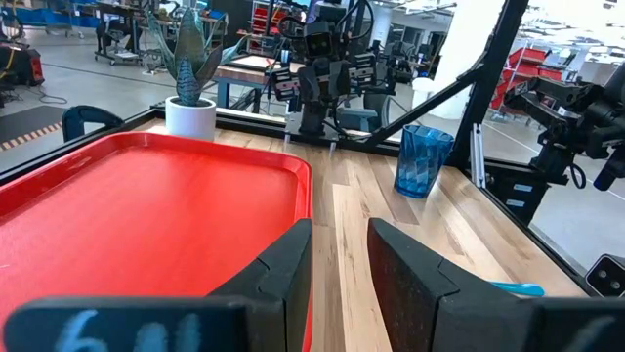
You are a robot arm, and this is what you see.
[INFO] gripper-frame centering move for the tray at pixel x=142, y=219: 0.216 m to the left, 0.117 m down
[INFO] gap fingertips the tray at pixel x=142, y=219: 0.341 m
